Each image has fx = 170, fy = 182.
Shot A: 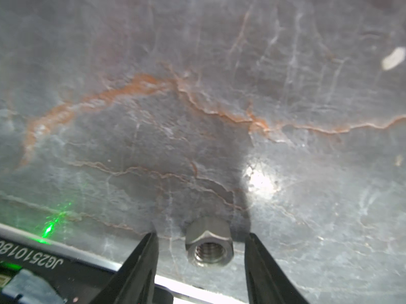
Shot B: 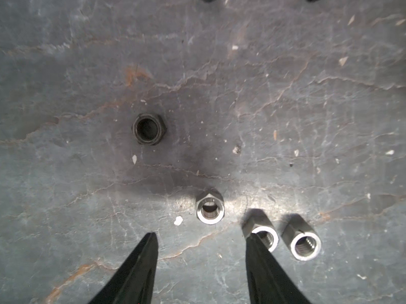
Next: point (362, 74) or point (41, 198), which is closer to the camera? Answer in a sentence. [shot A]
It's point (362, 74).

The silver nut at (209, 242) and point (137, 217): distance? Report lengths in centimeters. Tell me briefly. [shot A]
Roughly 4.0 cm in a straight line.

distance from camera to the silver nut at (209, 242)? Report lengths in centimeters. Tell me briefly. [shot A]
8.7 cm from the camera.

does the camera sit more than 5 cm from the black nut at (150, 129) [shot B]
yes

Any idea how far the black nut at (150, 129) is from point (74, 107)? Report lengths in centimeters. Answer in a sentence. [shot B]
The distance is about 5.9 cm.

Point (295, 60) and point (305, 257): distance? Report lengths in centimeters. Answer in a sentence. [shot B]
They're about 13.9 cm apart.

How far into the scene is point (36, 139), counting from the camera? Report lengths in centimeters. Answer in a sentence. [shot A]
It's 7.4 cm away.

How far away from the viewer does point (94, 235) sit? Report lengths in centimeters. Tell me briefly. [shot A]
Around 9.8 cm.

